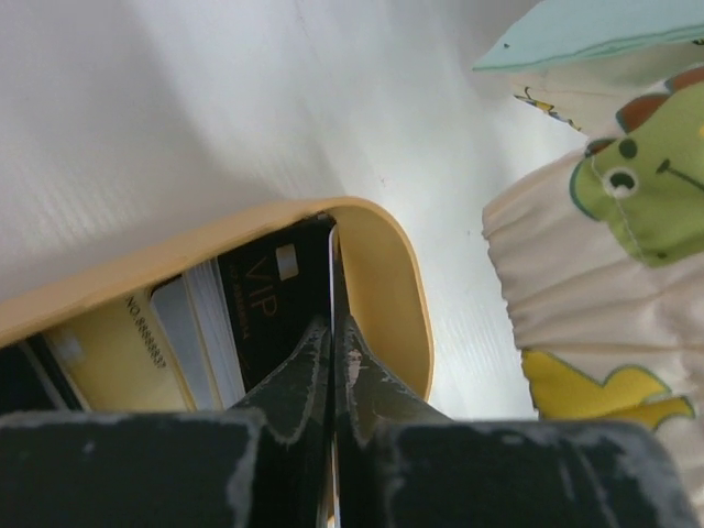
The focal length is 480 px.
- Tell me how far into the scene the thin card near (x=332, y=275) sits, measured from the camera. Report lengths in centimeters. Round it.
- Looks like 16 cm.
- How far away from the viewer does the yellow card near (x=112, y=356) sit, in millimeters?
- Looks like 131 mm.
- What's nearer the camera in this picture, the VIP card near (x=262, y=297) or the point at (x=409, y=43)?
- The VIP card near (x=262, y=297).
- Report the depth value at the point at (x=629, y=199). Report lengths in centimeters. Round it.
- 9 cm, roughly.
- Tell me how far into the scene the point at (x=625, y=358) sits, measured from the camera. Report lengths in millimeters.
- Depth: 86 mm.
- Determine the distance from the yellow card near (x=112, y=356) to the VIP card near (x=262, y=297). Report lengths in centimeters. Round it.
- Somewhere around 5 cm.
